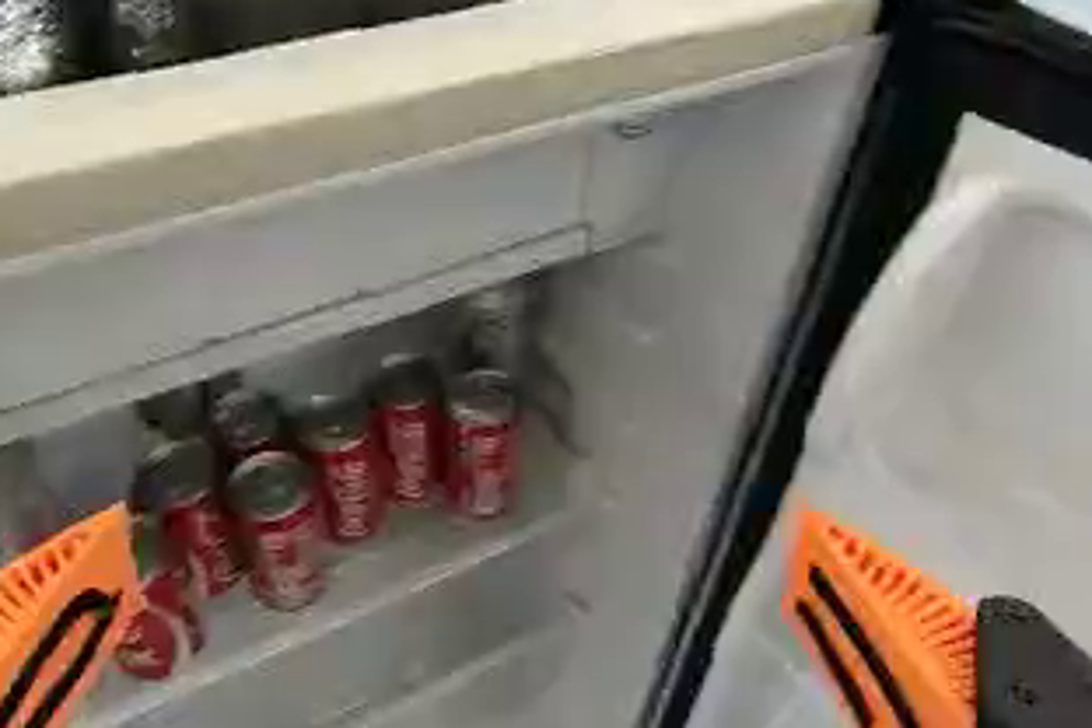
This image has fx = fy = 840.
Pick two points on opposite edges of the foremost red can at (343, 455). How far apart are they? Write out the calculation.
True size ~ 10.6 cm
Endpoints: (326, 396), (367, 538)
Size in the image = sqrt((367 - 326)**2 + (538 - 396)**2) = 148 px
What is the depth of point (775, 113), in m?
0.365
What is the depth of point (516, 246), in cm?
43.3
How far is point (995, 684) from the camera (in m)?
0.117
